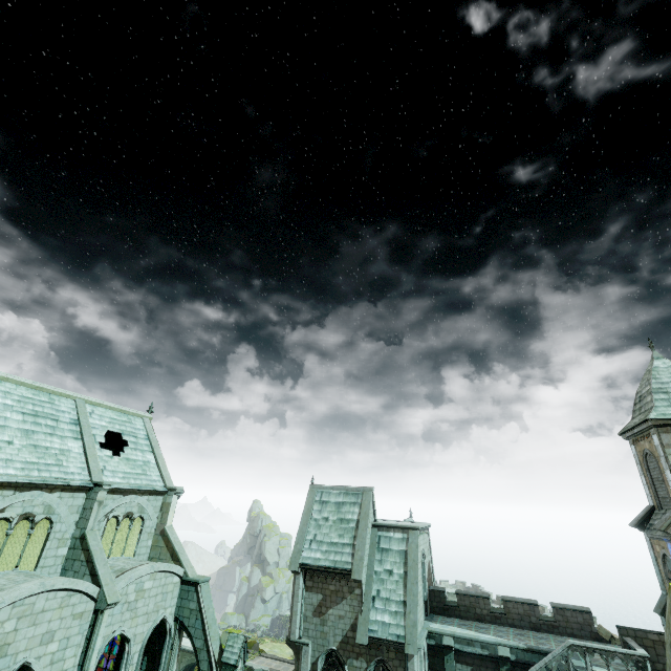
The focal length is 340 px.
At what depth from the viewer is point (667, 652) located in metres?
5.00

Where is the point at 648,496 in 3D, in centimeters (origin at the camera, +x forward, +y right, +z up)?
(2353, 2195, -1129)

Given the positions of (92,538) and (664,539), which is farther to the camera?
(664,539)

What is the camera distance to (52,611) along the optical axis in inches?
599

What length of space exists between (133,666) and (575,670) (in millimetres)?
23933

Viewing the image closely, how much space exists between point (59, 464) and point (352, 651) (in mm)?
21378

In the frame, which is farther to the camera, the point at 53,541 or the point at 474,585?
the point at 474,585

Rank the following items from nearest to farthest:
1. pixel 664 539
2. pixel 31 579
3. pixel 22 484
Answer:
pixel 31 579 < pixel 22 484 < pixel 664 539

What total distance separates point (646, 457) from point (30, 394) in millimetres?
41522

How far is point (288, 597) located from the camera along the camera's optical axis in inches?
2997

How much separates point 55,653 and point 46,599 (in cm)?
251

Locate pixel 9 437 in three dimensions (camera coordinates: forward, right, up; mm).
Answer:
(18562, -18011, -5656)

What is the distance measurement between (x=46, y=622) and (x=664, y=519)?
3263 centimetres

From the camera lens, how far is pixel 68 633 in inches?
617

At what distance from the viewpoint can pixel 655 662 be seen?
18719mm

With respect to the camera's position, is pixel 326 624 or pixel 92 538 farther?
pixel 326 624

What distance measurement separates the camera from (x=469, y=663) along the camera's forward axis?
2138 cm

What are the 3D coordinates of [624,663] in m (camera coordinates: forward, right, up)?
(17.41, 14.99, -17.00)

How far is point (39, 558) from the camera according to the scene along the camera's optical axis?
17766 mm

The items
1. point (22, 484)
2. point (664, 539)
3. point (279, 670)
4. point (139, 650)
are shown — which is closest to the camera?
point (22, 484)

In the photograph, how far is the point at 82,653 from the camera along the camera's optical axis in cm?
1600

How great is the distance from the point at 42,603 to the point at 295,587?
578 inches

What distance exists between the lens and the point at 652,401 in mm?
22453
